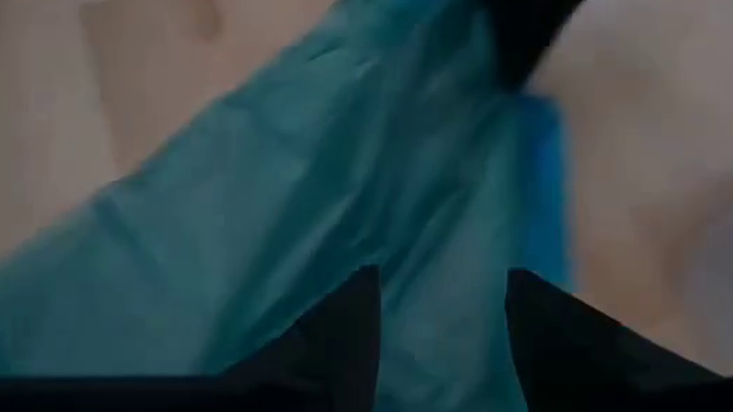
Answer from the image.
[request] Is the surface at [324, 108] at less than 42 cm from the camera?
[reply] Yes.
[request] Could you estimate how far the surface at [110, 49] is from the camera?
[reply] 32 cm.
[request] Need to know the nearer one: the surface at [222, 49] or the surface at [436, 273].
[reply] The surface at [436, 273].
